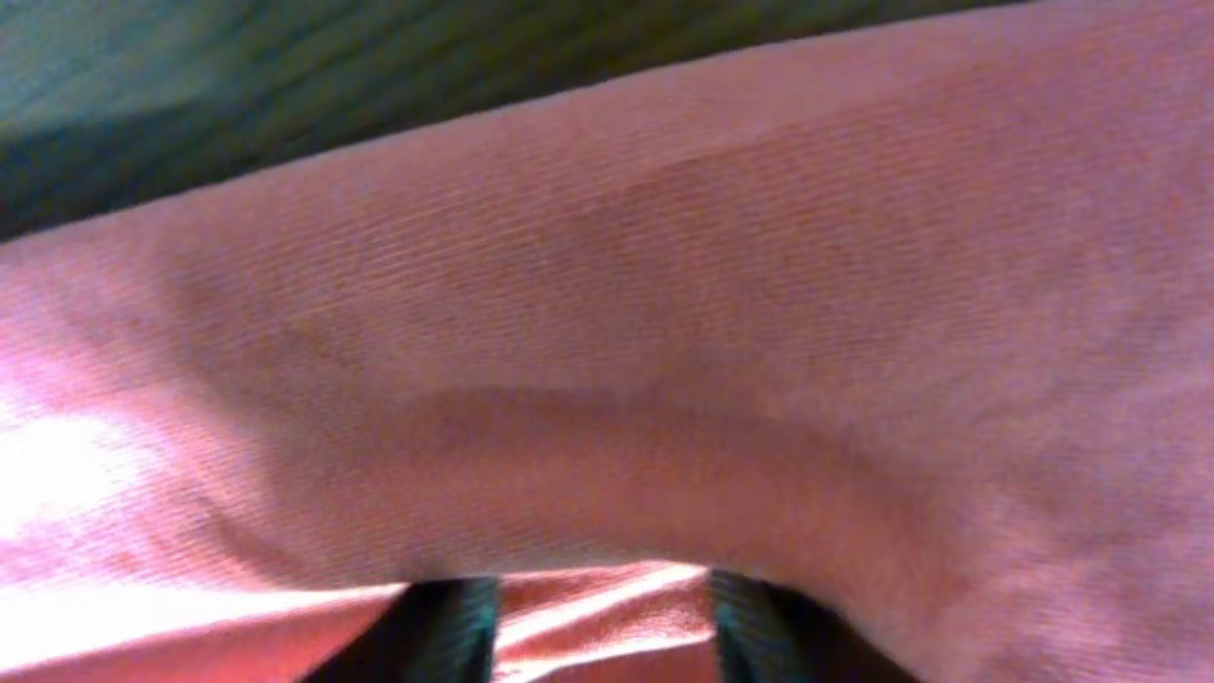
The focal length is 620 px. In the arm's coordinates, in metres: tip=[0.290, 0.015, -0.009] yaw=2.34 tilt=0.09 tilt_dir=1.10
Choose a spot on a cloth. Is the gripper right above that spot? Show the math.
Cloth: at (331, 427)
Going straight down, the gripper lands at: (600, 564)
Offset right in the picture ~ -0.037 m
Offset up in the picture ~ 0.025 m
Picture right, in the arm's axes = (cos(yaw), sin(yaw)) = (cos(2.34), sin(2.34)) = (-0.696, 0.718)
Picture up, in the arm's axes = (-sin(yaw), cos(yaw)) = (-0.718, -0.696)
Move = offset right * picture right + offset up * picture up = -0.037 * (-0.696, 0.718) + 0.025 * (-0.718, -0.696) = (0.008, -0.044) m
Goal = tip + move = (0.290, 0.015) + (0.008, -0.044) = (0.298, -0.029) m
Length of the move = sqrt(0.008**2 + (-0.044)**2) = 0.045 m
Lined up (within 0.02 m)? 0.045 >= 0.02, so no
